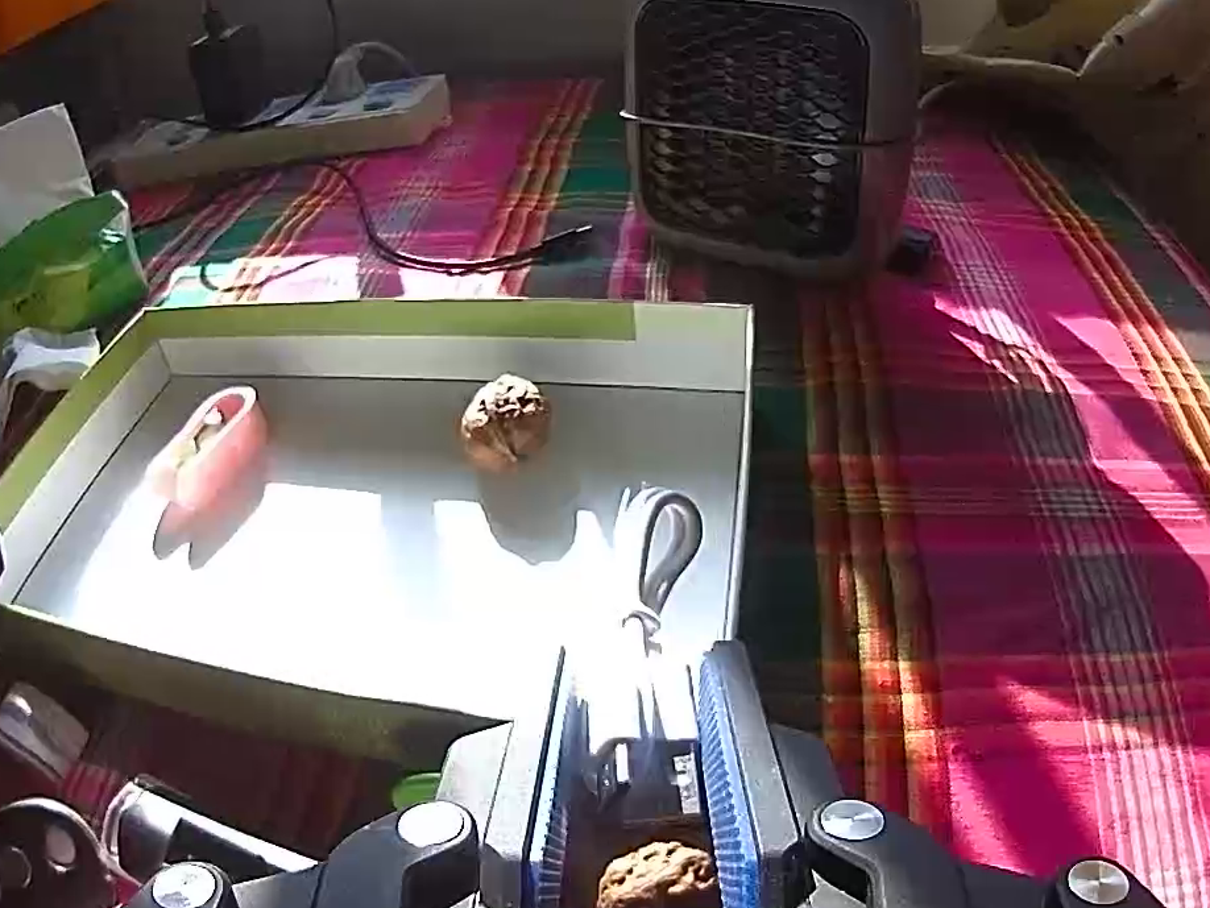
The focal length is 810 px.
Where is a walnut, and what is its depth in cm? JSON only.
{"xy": [505, 426], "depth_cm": 23.6}
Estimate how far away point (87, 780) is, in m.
0.177
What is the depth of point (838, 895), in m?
0.072
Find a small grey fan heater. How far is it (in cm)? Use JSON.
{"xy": [769, 57], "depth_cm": 26.1}
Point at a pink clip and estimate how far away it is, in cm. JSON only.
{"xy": [220, 443], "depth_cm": 24.8}
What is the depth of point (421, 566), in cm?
22.6
